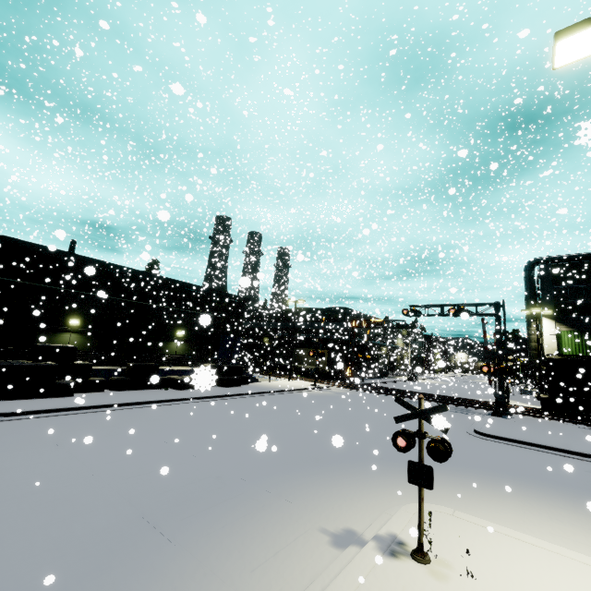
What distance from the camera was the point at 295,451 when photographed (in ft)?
38.7

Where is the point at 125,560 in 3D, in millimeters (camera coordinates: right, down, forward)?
(-3049, 4735, 5289)

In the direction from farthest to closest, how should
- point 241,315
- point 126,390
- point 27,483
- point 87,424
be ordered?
1. point 241,315
2. point 126,390
3. point 87,424
4. point 27,483

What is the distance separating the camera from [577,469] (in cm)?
1245

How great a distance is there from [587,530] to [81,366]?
76.8ft

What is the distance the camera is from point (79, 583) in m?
4.72

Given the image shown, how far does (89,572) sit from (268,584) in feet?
9.90

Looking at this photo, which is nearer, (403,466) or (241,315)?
(403,466)

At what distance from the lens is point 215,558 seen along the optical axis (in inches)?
217

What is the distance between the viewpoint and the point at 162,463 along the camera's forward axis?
9.59m

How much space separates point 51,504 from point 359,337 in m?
45.9

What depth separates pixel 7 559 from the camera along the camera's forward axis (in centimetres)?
508

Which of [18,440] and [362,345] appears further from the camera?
[362,345]

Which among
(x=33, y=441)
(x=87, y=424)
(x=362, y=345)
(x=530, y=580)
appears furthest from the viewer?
(x=362, y=345)

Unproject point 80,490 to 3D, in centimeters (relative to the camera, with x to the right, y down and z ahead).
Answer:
(-544, 495, 749)

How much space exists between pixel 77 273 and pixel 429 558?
3205 cm

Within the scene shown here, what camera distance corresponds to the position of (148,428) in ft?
43.0

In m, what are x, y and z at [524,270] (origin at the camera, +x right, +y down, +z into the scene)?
(26.06, -2.88, 33.56)

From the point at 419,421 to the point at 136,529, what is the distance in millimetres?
6273

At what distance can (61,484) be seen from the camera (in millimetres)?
7730

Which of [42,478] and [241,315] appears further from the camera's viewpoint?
[241,315]

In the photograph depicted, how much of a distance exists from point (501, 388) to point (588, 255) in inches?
753

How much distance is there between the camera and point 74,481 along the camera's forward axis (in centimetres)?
794
